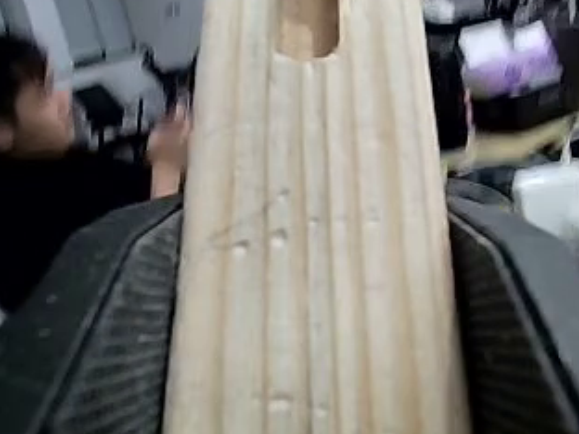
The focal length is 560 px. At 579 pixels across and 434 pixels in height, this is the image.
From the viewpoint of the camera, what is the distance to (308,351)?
72mm

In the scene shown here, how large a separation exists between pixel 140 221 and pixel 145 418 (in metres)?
0.025

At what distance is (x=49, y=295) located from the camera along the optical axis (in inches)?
2.57

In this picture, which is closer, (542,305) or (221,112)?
(542,305)

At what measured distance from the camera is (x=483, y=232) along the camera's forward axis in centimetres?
7.2

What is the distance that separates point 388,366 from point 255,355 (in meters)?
0.017

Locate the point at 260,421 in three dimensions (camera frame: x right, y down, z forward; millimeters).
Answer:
(-3, 25, 69)

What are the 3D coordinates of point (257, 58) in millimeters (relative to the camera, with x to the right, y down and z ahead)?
(-5, -24, 86)

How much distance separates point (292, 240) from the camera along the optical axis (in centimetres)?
7.7

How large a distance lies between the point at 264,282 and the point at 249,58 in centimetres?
3.5

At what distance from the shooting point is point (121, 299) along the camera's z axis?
65 millimetres

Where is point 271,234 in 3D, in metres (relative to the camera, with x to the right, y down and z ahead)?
(-0.002, 0.002, 0.077)

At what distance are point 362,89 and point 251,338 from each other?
0.130 feet

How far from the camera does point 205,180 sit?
8.1 centimetres

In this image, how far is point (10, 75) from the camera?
38.64 inches

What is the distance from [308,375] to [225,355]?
0.011 metres

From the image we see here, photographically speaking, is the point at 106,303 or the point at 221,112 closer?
the point at 106,303

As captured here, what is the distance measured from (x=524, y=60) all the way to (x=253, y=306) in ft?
3.954

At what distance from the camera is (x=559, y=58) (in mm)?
993

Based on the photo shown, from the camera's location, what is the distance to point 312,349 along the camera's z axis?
71 millimetres
